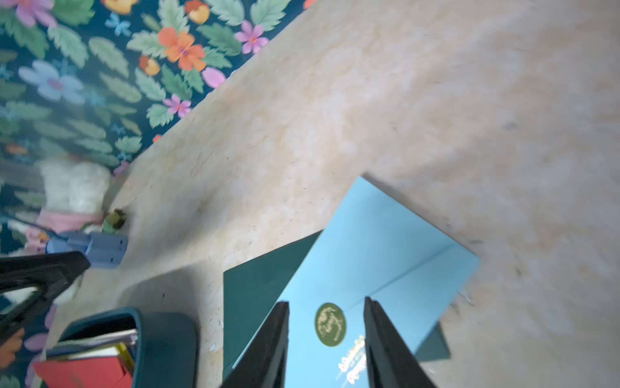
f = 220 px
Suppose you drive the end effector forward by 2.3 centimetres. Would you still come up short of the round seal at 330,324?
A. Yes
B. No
A.

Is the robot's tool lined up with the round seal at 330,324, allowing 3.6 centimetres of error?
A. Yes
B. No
B.

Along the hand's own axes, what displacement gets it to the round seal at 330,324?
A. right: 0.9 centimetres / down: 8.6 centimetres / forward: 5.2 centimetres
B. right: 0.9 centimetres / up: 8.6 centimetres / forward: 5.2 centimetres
A.

